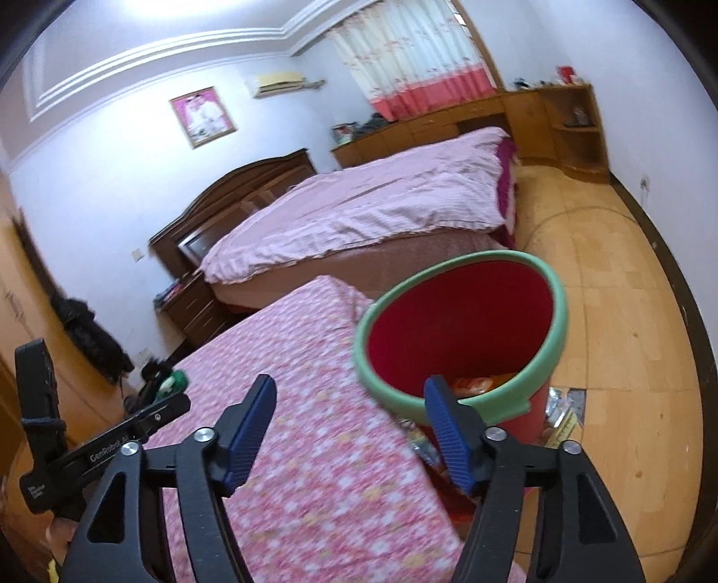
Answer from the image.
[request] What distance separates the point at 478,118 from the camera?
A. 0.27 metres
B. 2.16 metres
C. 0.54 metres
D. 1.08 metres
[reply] B. 2.16 metres
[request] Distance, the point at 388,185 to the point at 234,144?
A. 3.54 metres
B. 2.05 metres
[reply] B. 2.05 metres
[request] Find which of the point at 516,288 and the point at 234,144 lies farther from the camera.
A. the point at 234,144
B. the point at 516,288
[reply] A. the point at 234,144
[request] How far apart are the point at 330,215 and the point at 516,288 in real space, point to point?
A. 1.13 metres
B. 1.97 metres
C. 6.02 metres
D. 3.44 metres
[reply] A. 1.13 metres
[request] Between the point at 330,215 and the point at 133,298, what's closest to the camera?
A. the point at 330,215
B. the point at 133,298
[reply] A. the point at 330,215
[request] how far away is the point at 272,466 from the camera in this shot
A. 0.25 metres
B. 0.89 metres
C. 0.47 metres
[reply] A. 0.25 metres
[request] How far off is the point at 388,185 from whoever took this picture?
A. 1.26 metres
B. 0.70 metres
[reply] A. 1.26 metres
